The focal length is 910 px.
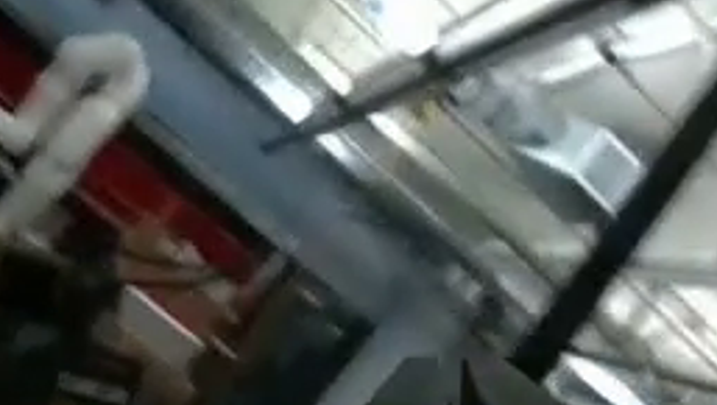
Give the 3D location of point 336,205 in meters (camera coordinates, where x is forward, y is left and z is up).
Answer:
(5.178, 0.123, -0.021)

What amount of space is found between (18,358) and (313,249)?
448.5 centimetres

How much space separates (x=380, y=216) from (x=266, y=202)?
707mm

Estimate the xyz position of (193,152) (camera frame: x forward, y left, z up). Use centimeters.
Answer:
(484.0, 86.9, 26.2)

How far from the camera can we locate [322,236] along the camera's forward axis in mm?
5097

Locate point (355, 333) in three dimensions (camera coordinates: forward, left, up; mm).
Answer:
(5131, 12, -750)

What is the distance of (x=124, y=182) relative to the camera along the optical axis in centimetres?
463.3

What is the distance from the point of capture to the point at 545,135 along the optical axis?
164.16 inches

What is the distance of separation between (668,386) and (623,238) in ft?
13.74

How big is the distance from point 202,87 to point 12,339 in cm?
444.3

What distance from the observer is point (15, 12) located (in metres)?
4.53

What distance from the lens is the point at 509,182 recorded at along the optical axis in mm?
4816

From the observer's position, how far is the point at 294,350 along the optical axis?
4974 mm

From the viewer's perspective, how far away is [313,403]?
494.7 centimetres

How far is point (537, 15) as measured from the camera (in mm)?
2273

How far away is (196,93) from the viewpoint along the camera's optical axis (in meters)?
4.92
